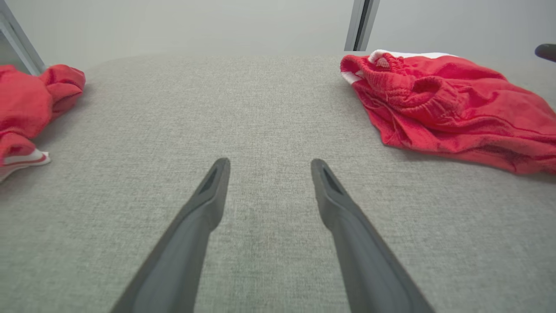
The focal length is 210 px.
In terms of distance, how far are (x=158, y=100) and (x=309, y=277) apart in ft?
0.775

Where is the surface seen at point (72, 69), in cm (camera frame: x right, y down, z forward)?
(-24.7, -9.7, 24.4)

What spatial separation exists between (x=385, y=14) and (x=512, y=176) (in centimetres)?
61.6

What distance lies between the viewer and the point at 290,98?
23.6 cm

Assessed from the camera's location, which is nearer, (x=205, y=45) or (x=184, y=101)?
(x=184, y=101)

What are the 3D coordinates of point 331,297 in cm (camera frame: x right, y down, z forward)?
(2.8, 7.7, 10.9)

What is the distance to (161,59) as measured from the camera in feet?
1.152

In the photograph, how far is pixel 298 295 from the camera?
11.0 cm

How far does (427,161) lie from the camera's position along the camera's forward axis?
0.167 meters

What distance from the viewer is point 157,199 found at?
0.484 ft

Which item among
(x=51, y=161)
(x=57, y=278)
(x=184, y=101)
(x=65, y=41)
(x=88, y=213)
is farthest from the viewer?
(x=65, y=41)

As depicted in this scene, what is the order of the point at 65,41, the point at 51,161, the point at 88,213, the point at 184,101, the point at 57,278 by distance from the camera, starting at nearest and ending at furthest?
the point at 57,278, the point at 88,213, the point at 51,161, the point at 184,101, the point at 65,41

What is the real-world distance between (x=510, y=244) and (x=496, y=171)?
62mm

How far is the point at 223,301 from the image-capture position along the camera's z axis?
108mm

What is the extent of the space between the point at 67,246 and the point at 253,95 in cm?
19.9

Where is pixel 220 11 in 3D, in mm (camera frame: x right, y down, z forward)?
(-157, -386, 579)

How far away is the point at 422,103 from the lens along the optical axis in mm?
162

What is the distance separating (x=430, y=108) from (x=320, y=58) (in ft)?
0.688

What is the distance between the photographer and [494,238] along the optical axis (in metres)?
0.126

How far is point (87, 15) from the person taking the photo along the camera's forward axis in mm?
568

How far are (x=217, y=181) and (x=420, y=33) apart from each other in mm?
798

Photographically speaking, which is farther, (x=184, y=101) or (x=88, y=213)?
(x=184, y=101)

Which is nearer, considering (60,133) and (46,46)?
(60,133)
